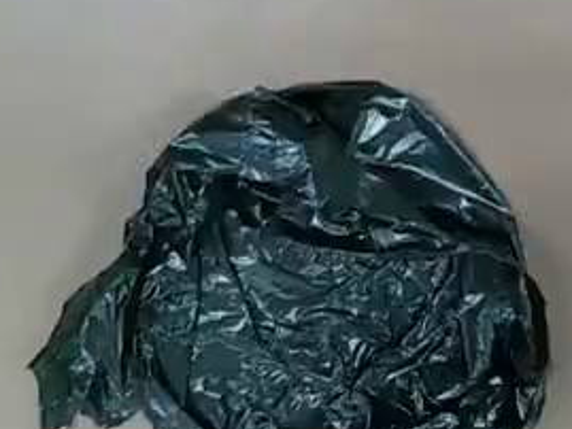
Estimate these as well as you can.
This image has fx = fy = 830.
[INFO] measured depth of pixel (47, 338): 683 mm
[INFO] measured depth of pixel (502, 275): 573 mm
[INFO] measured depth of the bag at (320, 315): 644 mm
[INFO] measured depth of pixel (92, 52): 614 mm
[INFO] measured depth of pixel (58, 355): 669 mm
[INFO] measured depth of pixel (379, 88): 580 mm
